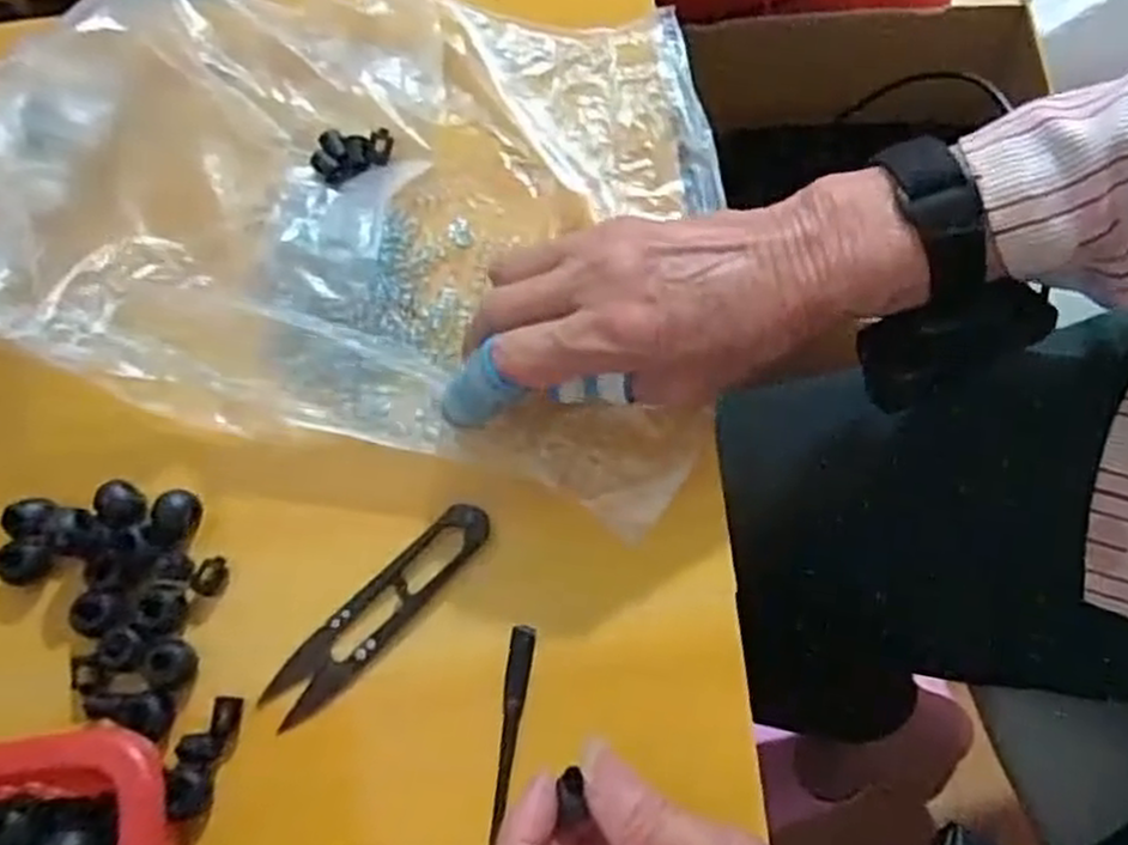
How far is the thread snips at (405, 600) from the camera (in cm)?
34.1
